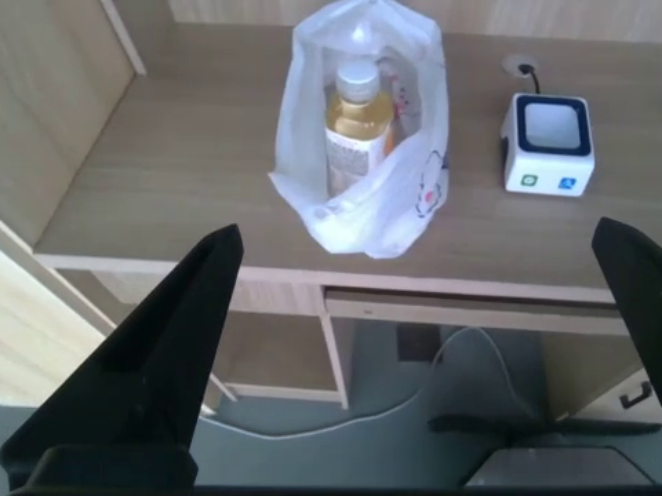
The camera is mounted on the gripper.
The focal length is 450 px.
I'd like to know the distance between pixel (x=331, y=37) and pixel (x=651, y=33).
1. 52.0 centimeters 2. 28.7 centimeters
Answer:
1
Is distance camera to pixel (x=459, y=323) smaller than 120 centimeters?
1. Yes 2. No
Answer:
1
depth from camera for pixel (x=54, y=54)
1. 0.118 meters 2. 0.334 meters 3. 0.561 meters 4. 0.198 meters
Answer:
3
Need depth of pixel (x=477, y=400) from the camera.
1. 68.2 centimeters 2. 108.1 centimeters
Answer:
2
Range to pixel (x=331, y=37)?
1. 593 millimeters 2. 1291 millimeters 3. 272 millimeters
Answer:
1
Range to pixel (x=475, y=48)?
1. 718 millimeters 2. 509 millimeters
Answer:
1
